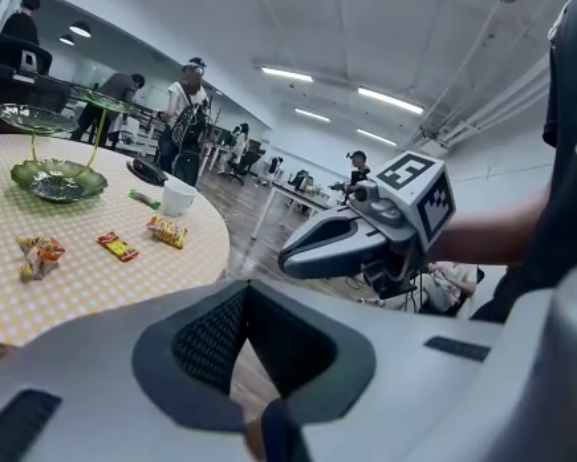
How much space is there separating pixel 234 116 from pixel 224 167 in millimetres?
1579

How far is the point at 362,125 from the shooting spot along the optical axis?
18.087 ft

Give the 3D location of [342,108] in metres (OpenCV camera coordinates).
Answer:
(1.793, -3.584, 5.333)

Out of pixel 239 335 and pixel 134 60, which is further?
pixel 134 60

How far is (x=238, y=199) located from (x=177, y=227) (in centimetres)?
349.7

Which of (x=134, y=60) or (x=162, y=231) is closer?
(x=162, y=231)

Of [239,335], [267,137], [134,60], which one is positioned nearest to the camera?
[239,335]

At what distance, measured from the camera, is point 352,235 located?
0.685ft

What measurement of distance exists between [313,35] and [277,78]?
2106 millimetres

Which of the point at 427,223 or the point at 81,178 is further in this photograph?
the point at 81,178

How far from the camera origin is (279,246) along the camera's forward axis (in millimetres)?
2832

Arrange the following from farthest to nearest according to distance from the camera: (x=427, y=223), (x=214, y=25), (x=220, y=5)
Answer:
(x=214, y=25)
(x=220, y=5)
(x=427, y=223)

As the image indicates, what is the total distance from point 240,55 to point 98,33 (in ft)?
11.613

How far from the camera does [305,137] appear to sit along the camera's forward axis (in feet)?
17.951

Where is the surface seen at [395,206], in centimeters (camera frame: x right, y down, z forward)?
(11.2, -2.2, 20.3)

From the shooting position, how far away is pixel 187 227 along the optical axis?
0.533 meters

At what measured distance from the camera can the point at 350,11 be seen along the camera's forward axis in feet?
6.546

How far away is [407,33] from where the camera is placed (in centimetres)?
206.2

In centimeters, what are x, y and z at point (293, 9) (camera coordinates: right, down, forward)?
(32.7, -376.7, 221.4)

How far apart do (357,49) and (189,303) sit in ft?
15.221

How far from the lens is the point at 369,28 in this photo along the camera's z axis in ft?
7.370

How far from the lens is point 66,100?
40.4 centimetres

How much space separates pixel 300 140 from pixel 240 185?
224.4 cm
